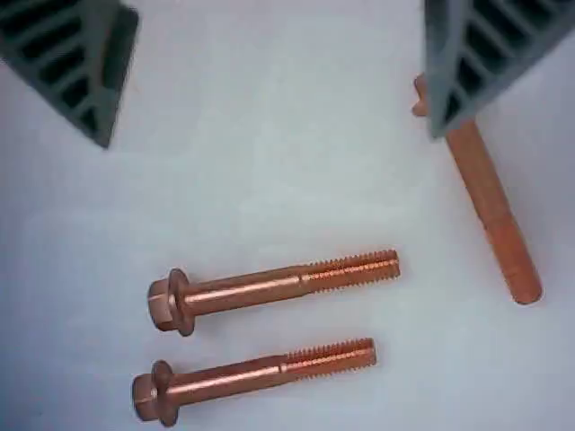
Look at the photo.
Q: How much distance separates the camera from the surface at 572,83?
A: 213mm.
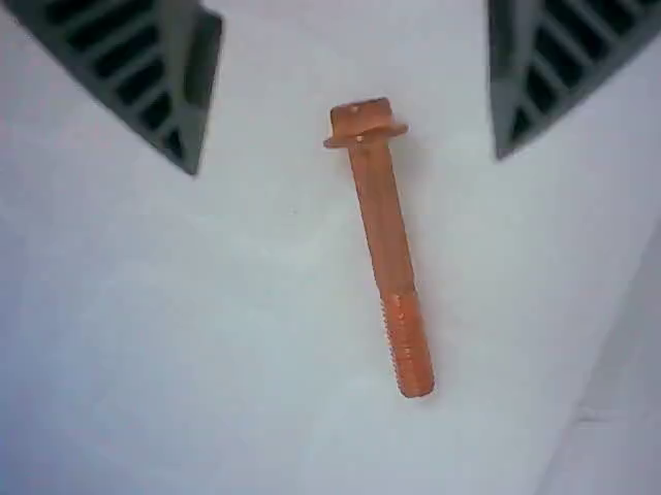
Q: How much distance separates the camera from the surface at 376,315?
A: 244mm.
